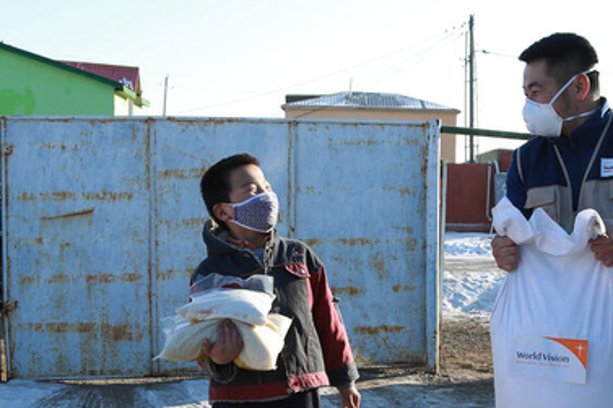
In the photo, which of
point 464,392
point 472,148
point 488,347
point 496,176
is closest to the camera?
point 464,392

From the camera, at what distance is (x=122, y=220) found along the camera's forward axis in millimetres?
7885

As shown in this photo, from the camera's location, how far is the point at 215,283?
3.05 metres

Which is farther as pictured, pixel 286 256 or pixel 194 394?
pixel 194 394

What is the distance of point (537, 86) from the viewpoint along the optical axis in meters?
2.97

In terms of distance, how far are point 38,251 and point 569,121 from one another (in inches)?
233

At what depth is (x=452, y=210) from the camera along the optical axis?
84.8 ft

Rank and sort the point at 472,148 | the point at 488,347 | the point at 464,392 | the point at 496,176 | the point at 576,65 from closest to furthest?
the point at 576,65, the point at 464,392, the point at 488,347, the point at 496,176, the point at 472,148

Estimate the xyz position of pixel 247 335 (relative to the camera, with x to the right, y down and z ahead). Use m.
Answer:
(-0.19, 0.43, 2.84)

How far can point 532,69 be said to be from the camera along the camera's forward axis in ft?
9.84

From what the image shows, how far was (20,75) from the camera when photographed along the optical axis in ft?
83.4

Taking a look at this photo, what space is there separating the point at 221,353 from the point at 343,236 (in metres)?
5.08

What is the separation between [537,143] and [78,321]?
566 cm

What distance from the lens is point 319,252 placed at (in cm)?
783

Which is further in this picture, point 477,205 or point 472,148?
point 472,148

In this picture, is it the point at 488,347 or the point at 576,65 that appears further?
the point at 488,347

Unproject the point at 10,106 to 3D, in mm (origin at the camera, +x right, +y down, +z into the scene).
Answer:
(-7964, -2603, 25288)

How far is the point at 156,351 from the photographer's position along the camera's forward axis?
7.88 metres

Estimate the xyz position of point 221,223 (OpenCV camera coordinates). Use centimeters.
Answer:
(-31, 8, 334)

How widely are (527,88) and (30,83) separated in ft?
78.9

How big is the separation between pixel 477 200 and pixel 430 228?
18162 mm

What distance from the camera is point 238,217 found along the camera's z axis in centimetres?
319

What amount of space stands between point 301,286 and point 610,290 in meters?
1.17
